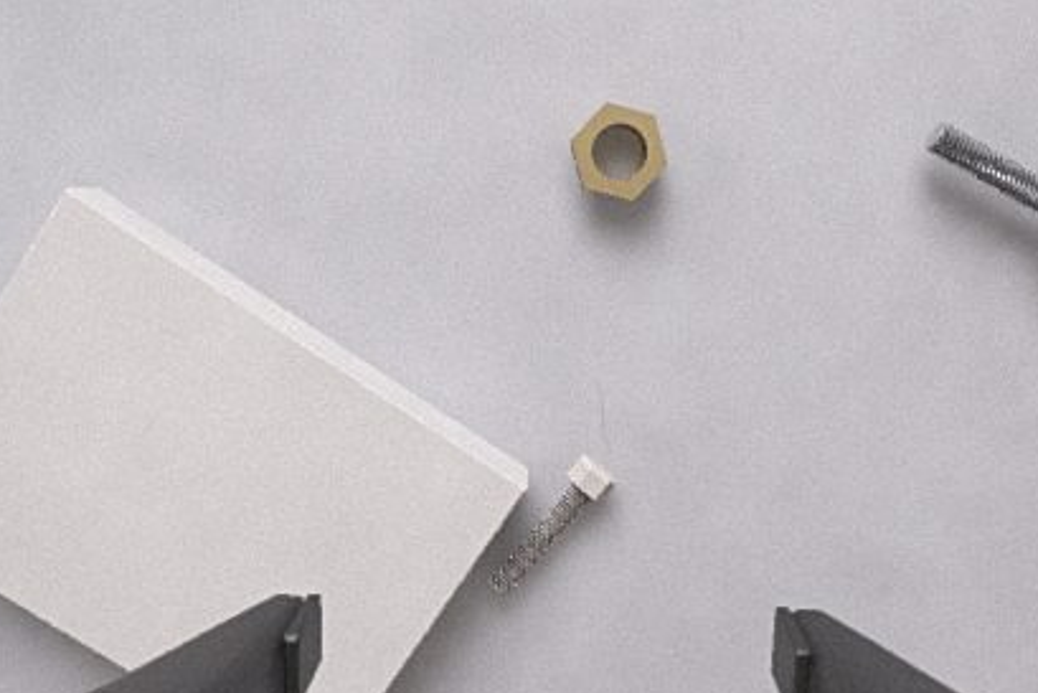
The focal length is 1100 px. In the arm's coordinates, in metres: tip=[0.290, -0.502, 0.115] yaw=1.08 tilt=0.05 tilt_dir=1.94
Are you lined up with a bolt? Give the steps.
Bolt: at (554, 521)
Spot straight below the gripper: (535, 398)
Offset right in the picture ~ 0.006 m
Offset up in the picture ~ -0.037 m
Picture right, in the arm's axes = (cos(yaw), sin(yaw)) = (cos(1.08), sin(1.08)) = (0.471, 0.882)
Picture up, in the arm's axes = (-sin(yaw), cos(yaw)) = (-0.882, 0.471)
Move = offset right * picture right + offset up * picture up = 0.006 * (0.471, 0.882) + (-0.037) * (-0.882, 0.471) = (0.035, -0.012) m
New position = tip + move = (0.290, -0.502) + (0.035, -0.012) = (0.325, -0.514) m
Distance to move = sqrt(0.035**2 + (-0.012)**2) = 0.037 m
Lined up (within 0.02 m)? 0.037 >= 0.02, so no
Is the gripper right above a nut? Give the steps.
Nut: at (645, 135)
Spot straight below the gripper: (535, 398)
Offset right in the picture ~ 0.030 m
Offset up in the picture ~ 0.082 m
Picture right, in the arm's axes = (cos(yaw), sin(yaw)) = (cos(1.08), sin(1.08)) = (0.471, 0.882)
Picture up, in the arm's axes = (-sin(yaw), cos(yaw)) = (-0.882, 0.471)
Move = offset right * picture right + offset up * picture up = 0.030 * (0.471, 0.882) + 0.082 * (-0.882, 0.471) = (-0.058, 0.065) m
New position = tip + move = (0.290, -0.502) + (-0.058, 0.065) = (0.232, -0.437) m
Distance to move = sqrt((-0.058)**2 + 0.065**2) = 0.087 m
Lined up (within 0.02 m)? 0.087 >= 0.02, so no
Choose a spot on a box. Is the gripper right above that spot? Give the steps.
Box: at (196, 470)
Spot straight below the gripper: (535, 398)
Offset right in the picture ~ -0.101 m
Offset up in the picture ~ -0.020 m
Picture right, in the arm's axes = (cos(yaw), sin(yaw)) = (cos(1.08), sin(1.08)) = (0.471, 0.882)
Picture up, in the arm's axes = (-sin(yaw), cos(yaw)) = (-0.882, 0.471)
Move = offset right * picture right + offset up * picture up = -0.101 * (0.471, 0.882) + (-0.020) * (-0.882, 0.471) = (-0.030, -0.099) m
New position = tip + move = (0.290, -0.502) + (-0.030, -0.099) = (0.260, -0.601) m
Distance to move = sqrt((-0.030)**2 + (-0.099)**2) = 0.103 m
Lined up (within 0.02 m)? 0.103 >= 0.02, so no
